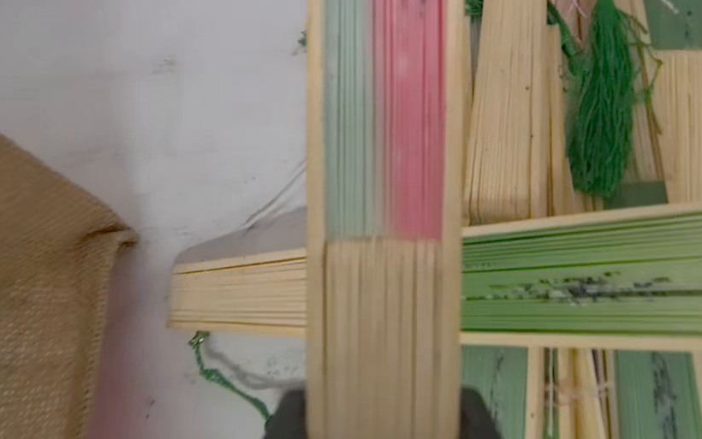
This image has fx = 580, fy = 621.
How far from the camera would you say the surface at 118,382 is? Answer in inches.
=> 10
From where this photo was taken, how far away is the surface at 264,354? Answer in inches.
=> 10
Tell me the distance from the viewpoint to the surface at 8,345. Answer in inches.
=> 8
